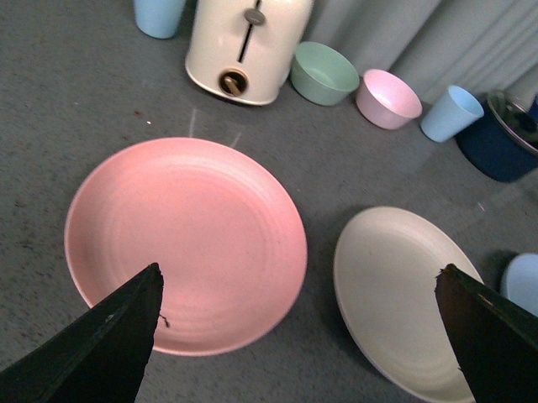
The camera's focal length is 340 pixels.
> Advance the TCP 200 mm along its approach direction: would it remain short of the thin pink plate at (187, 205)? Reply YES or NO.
YES
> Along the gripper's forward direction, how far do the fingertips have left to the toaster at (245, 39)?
35.6 cm in the pointing direction.
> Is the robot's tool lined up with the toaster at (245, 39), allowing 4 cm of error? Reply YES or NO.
NO
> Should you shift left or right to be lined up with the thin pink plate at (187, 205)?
Going by the photo, left.
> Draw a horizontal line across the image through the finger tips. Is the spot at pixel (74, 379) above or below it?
The spot at pixel (74, 379) appears below the finger tips in the image.
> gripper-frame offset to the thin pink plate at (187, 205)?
Move the gripper 9.6 cm left, 11.1 cm down and 23.8 cm forward.
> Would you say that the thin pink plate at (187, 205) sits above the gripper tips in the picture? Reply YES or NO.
YES.
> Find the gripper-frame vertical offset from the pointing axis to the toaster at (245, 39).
In the gripper's frame, the vertical correction needed to align with the toaster at (245, 39) is 4.3 cm up.
